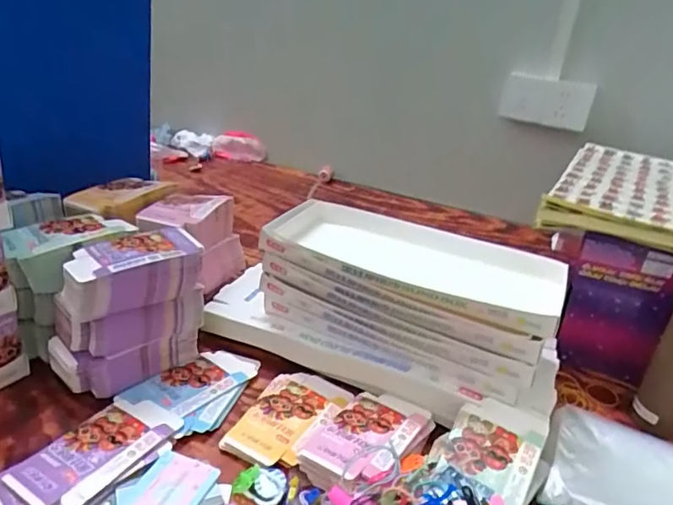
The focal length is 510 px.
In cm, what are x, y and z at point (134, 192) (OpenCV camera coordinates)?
(-29.2, -8.6, 73.0)

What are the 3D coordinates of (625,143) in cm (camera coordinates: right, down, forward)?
(64.5, -24.4, 112.7)

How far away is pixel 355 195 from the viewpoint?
1.32 metres

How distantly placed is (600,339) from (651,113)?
2.222 feet

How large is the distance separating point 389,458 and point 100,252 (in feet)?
1.26

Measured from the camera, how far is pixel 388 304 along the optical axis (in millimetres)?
571

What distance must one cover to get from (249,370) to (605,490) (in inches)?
16.03

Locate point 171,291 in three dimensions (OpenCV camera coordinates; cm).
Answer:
(-19.0, 4.5, 58.3)

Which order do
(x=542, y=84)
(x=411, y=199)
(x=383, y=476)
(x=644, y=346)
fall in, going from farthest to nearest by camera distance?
(x=411, y=199), (x=542, y=84), (x=644, y=346), (x=383, y=476)

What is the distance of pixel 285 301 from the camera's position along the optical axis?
654mm

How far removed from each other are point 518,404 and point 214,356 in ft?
1.24

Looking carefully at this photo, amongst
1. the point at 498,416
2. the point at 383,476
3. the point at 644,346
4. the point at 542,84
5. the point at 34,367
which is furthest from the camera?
the point at 542,84

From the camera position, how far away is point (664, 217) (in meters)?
0.64

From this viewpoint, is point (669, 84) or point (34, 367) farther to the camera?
point (669, 84)

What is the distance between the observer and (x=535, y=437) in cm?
52.2

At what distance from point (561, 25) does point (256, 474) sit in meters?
1.00

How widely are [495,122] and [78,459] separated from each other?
3.387ft

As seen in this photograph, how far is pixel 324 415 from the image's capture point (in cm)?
57.5

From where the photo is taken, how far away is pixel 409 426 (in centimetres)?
55.5

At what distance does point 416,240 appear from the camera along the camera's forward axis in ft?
2.32

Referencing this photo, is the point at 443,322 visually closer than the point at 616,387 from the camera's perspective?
Yes

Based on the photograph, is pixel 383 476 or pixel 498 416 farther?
pixel 498 416

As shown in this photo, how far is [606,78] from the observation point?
1005 millimetres
